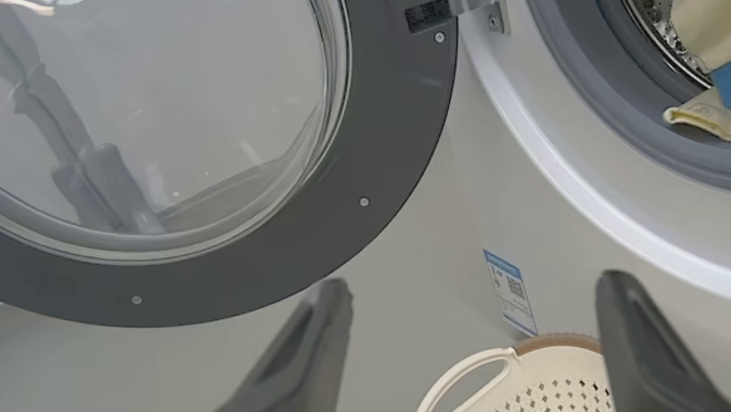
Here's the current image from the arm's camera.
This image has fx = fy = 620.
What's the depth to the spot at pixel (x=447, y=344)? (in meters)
0.798 m

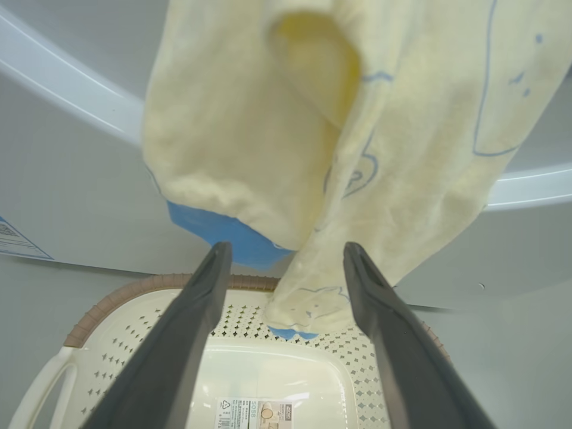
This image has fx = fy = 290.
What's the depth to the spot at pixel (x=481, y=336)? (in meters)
0.452 m

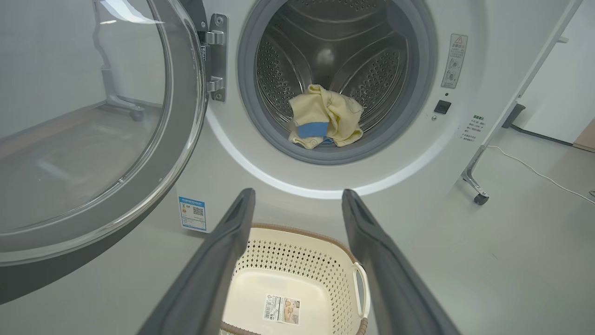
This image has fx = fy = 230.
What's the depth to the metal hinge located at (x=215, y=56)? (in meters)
0.385 m

